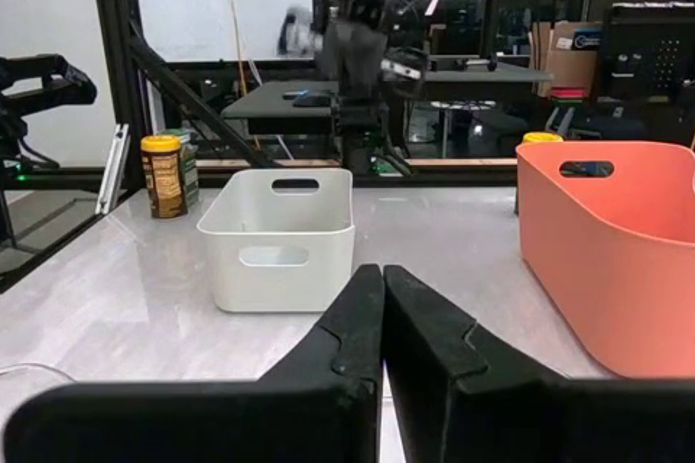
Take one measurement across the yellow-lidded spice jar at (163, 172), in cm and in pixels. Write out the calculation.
True size ≈ 11.6 cm
Edges: (159, 136), (168, 217)
Size in pixels = √((168 - 159)² + (217 - 136)²) = 81 px
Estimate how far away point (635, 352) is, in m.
0.324
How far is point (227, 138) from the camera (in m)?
0.754
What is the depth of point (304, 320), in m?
0.424
